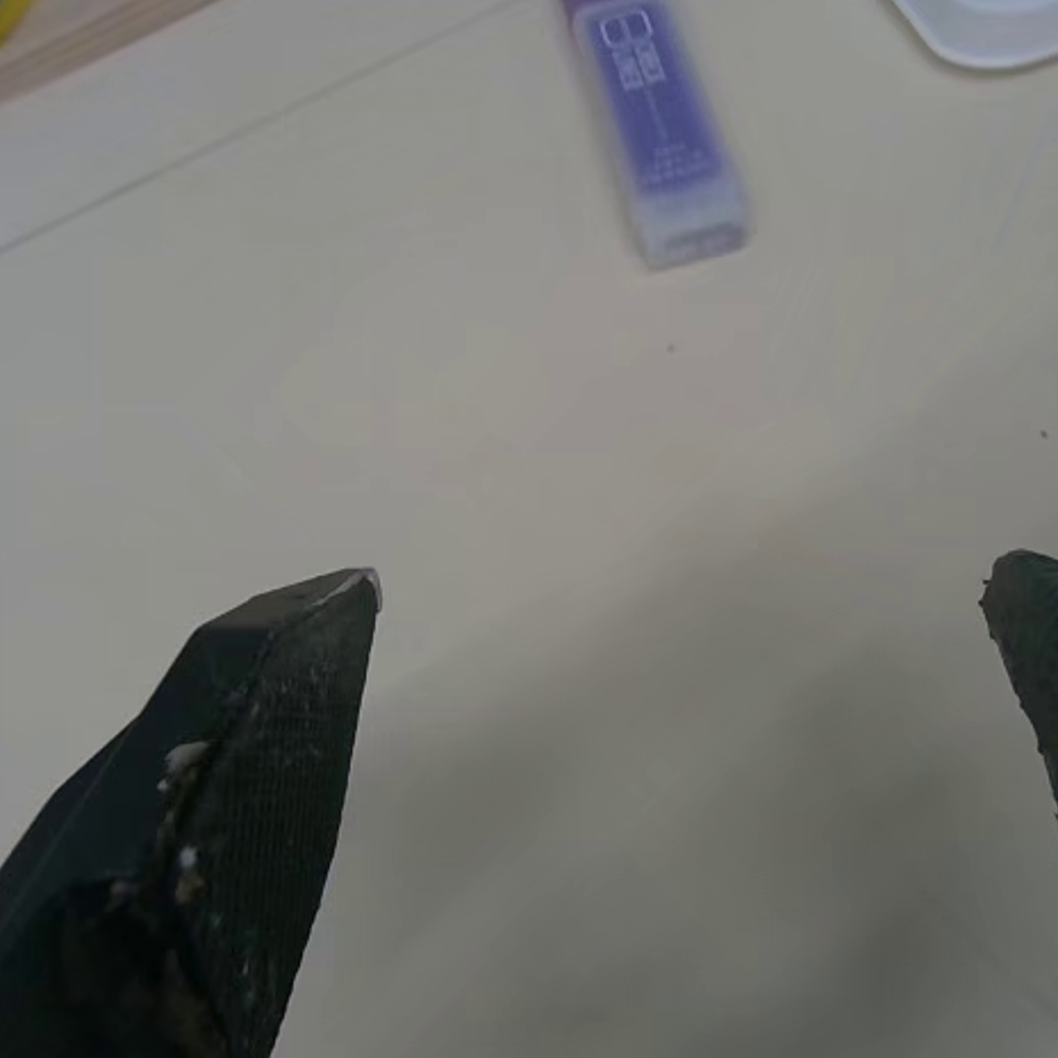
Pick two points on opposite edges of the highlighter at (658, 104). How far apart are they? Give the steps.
Real size ~ 2.2 cm
Edges: (607, 120), (698, 92)
Size in the image = sqrt((698 - 607)**2 + (120 - 92)**2) = 95 px
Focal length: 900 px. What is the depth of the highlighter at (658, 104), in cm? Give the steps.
Depth = focal length * real size / size in the image = 900 * 2.2 / 95 = 20.8 cm
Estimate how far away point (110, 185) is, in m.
0.262
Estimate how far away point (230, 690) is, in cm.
6.9
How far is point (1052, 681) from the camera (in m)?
0.089
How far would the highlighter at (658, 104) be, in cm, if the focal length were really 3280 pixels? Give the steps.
Depth = focal length * real size / size in the image = 3280 * 2.2 / 95 = 76.0 cm
